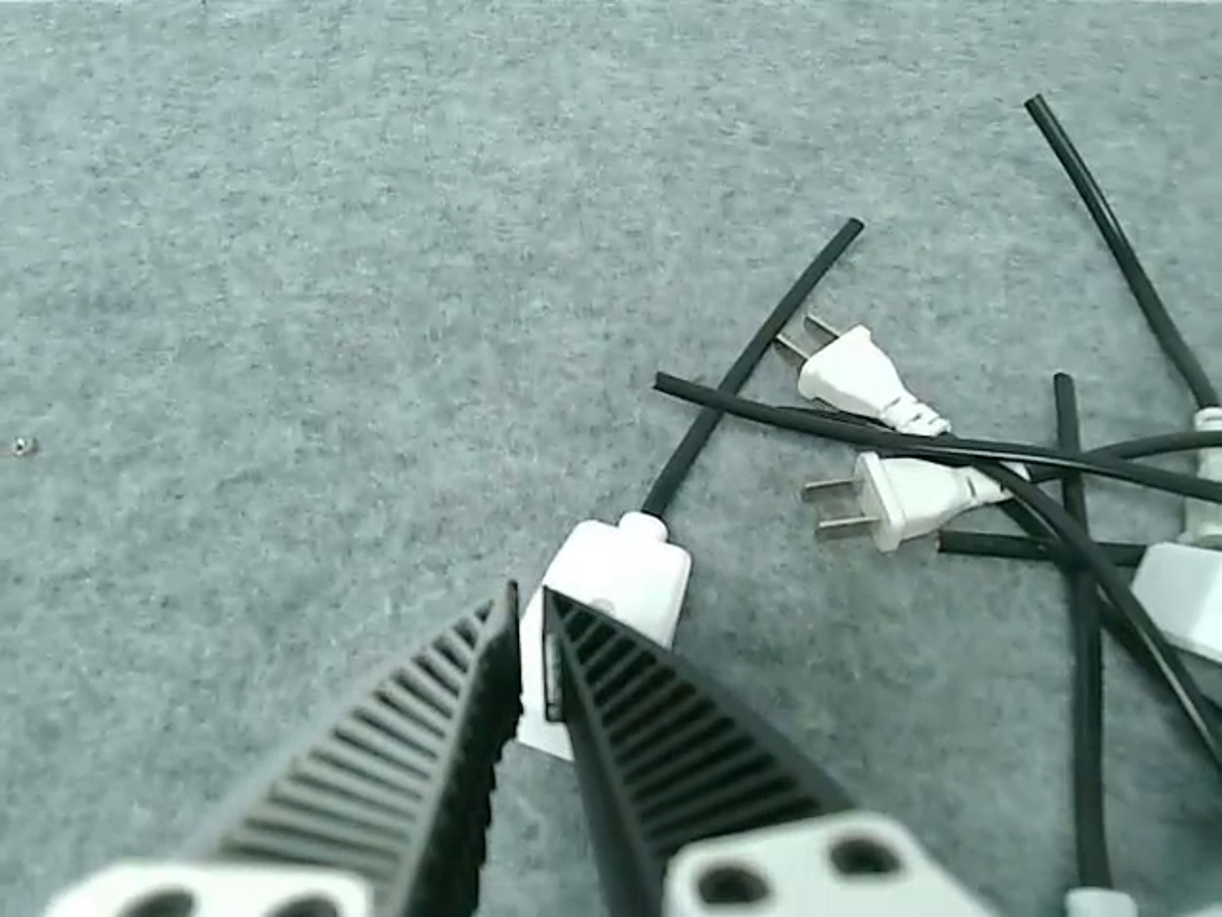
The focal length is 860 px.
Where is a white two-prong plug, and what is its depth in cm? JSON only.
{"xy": [905, 497], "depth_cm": 20.5}
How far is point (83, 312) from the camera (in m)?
0.259
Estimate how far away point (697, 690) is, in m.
0.101
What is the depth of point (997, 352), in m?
0.249
